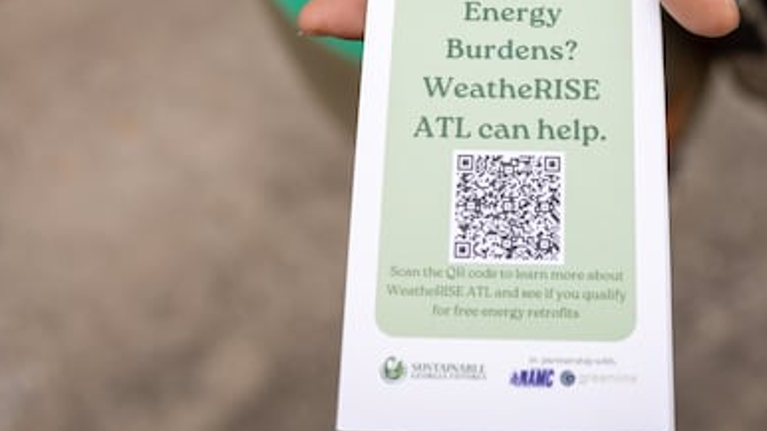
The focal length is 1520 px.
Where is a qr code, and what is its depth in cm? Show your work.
Position in the image: (507, 207)
Edges: (454, 197), (563, 217)
Size in the image = sqrt((563 - 454)^2 + (217 - 197)^2) = 111 px
Real size: about 3.1 cm
Depth = focal length * real size / size in the image = 1520 * 3.1 / 111 = 42.5 cm
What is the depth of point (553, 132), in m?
0.43
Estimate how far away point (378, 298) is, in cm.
42.2
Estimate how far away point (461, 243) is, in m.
0.42
